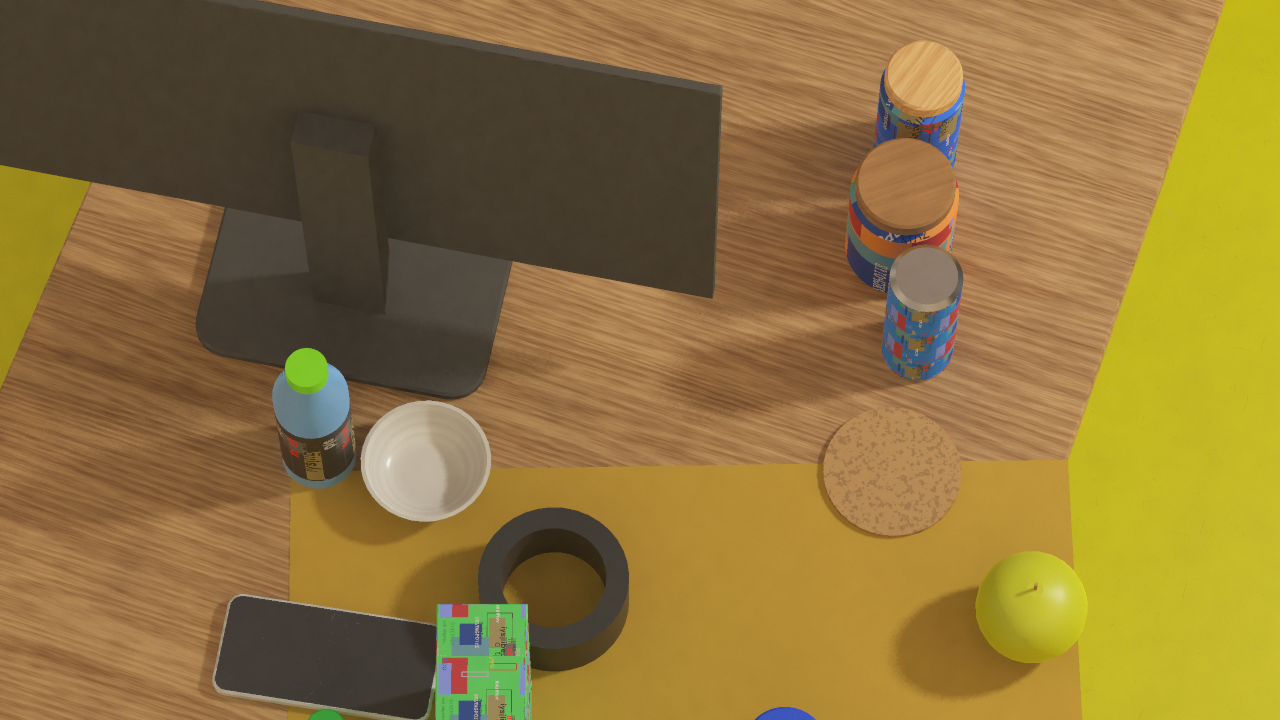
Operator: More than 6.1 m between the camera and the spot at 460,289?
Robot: No.
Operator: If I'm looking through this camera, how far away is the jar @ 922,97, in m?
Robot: 3.61 m.
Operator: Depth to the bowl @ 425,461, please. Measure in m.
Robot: 3.65 m.
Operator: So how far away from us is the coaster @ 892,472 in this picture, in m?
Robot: 3.64 m.
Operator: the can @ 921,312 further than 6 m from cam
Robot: No.
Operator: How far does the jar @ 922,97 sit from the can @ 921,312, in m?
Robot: 0.17 m.
